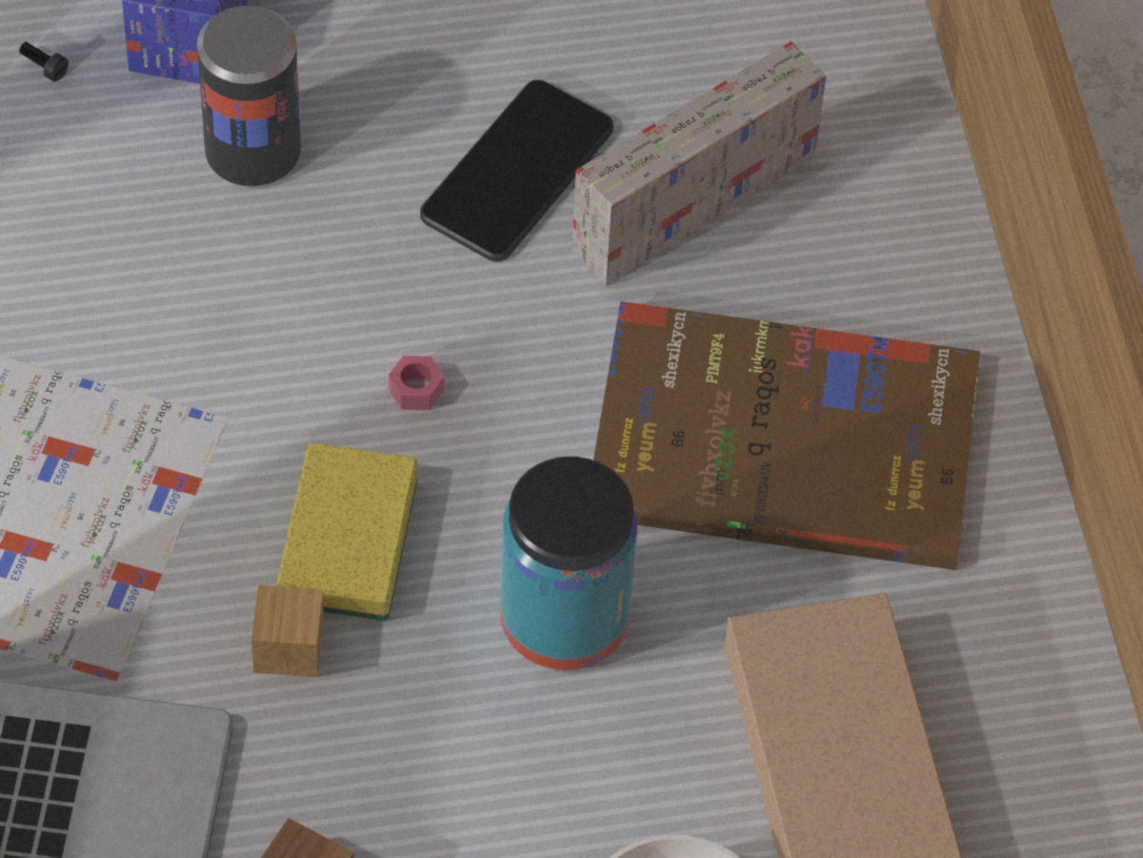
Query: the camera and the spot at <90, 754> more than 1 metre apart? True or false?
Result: True.
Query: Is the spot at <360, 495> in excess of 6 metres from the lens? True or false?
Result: False.
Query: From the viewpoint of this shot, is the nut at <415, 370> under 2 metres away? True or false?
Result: False.
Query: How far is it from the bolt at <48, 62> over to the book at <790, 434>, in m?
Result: 0.59 metres.
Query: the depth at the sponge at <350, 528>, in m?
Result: 2.48 metres.
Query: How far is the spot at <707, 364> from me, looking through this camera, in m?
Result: 2.58 metres.
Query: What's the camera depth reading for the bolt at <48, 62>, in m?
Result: 2.70 metres.
